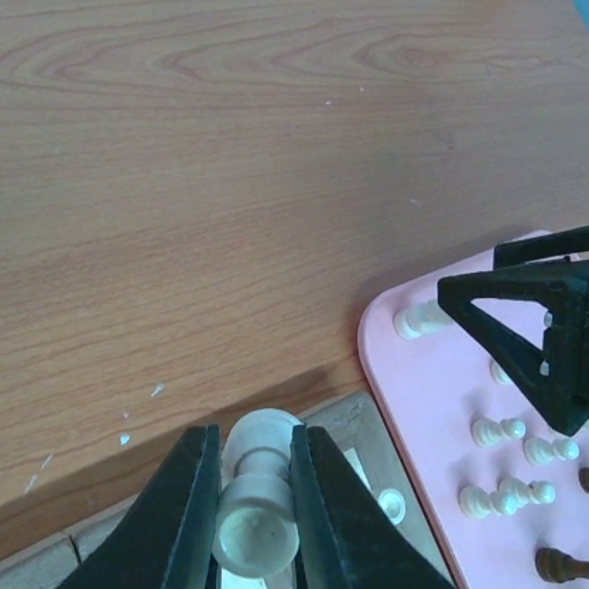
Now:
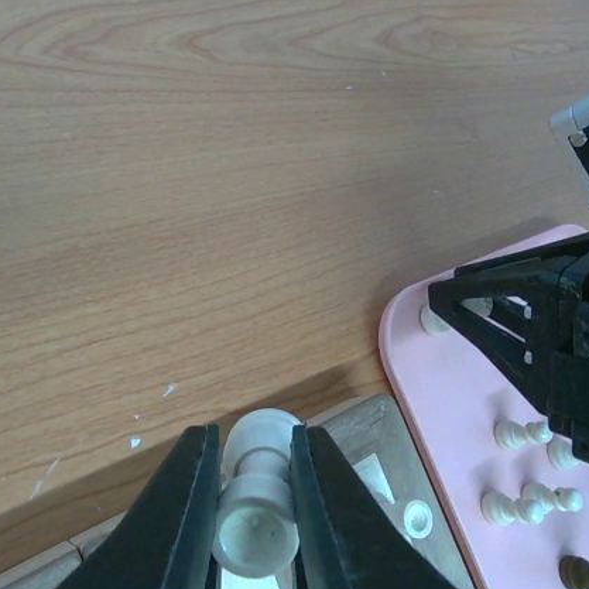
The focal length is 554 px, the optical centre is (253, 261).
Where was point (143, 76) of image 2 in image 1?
[131, 95]
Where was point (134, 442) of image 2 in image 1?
[124, 439]
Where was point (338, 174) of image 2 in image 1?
[318, 185]
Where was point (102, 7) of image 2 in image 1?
[91, 30]
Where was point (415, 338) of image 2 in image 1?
[393, 340]
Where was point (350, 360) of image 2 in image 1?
[331, 361]
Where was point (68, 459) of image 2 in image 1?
[61, 455]
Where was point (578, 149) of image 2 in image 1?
moved
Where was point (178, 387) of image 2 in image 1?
[166, 387]
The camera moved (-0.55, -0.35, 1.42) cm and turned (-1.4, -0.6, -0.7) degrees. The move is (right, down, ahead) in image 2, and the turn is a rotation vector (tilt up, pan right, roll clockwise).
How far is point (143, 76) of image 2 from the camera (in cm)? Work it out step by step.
In image 1: (131, 95)
Lens distortion: small
Without the rotation = (131, 95) rotated by (1.4, 0.6, 0.7) degrees = (138, 79)
Parallax in x = 138 - 143 = -5 px, too small to triangulate
Depth ≈ 27.1 cm
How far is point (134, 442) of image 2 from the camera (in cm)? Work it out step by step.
In image 1: (124, 439)
Lens distortion: small
Without the rotation = (124, 439) rotated by (1.4, 0.6, 0.7) degrees = (129, 422)
Parallax in y = 422 - 442 = -20 px
Pixels from centre = 422 - 261 = 161 px
Depth = (focal length * move down - pixels from centre * move ahead) / parallax = (554 * (-0.35) - 161 * 1.42) / (-20) = (-193.9 - 228.62) / (-20) = -422.52 / (-20) = 21.1 cm
